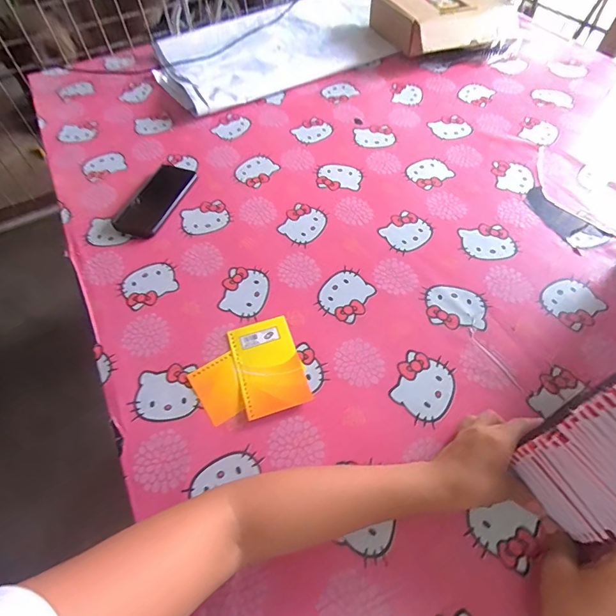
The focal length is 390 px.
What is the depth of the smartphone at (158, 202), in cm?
66.5
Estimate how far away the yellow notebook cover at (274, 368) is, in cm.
49.6
